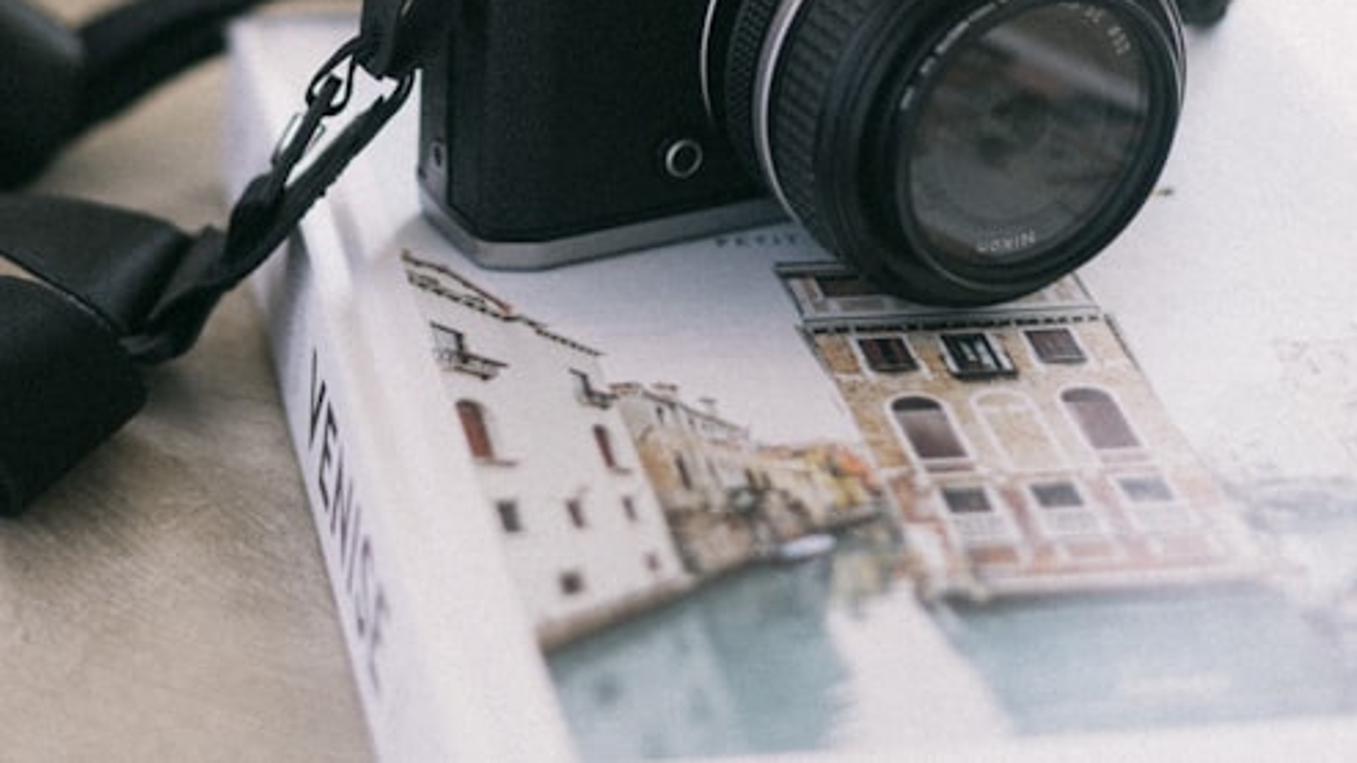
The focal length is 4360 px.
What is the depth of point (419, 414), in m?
0.72
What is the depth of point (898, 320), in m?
0.76
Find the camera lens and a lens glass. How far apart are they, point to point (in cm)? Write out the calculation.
Camera lens: at (948, 67), depth ≈ 72.3 cm
Lens glass: at (1025, 128), depth ≈ 74.1 cm
Gap in the image plane ≈ 1.9 cm
Depth gap = 74.1 - 72.3 = 1.8 cm
Distance = √(gap in the image plane² + depth gap²) = √(1.9² + 1.8²) = 2.6 cm
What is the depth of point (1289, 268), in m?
0.78
